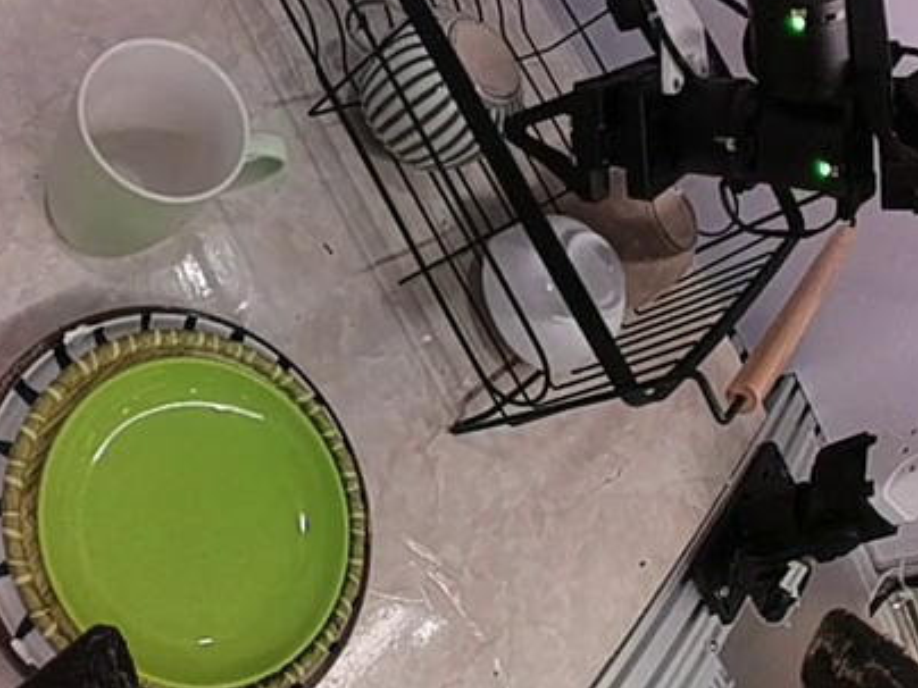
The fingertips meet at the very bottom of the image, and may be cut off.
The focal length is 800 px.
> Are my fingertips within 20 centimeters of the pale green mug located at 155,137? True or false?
false
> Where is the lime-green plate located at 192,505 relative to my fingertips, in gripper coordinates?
left: 12.1 centimeters, down: 15.7 centimeters and forward: 19.9 centimeters
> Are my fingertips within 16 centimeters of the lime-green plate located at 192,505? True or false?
false
